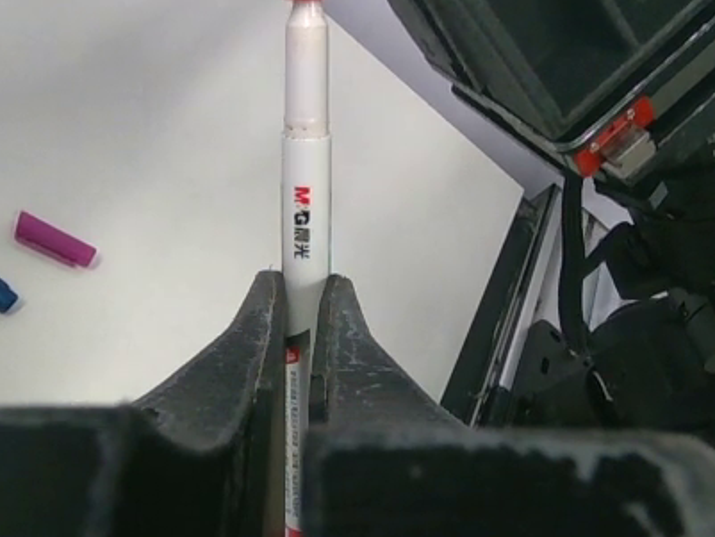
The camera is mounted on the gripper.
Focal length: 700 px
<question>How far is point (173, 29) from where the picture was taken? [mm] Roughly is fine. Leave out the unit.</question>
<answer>494</answer>
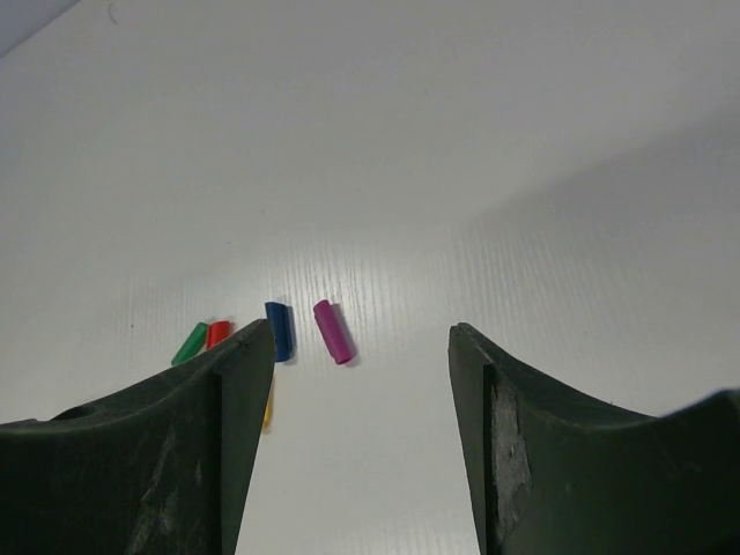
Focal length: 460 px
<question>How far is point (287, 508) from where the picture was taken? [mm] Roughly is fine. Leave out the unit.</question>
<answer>285</answer>
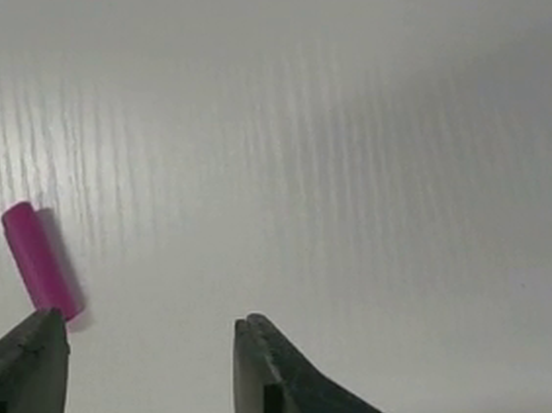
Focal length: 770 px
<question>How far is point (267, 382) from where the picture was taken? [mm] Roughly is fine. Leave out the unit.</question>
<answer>102</answer>
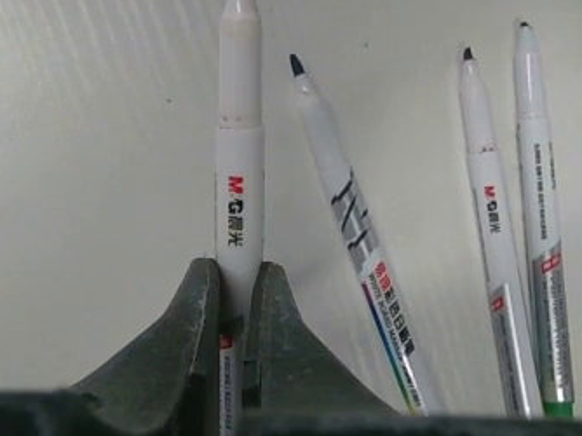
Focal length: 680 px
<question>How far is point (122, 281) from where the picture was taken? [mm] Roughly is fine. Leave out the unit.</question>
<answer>198</answer>
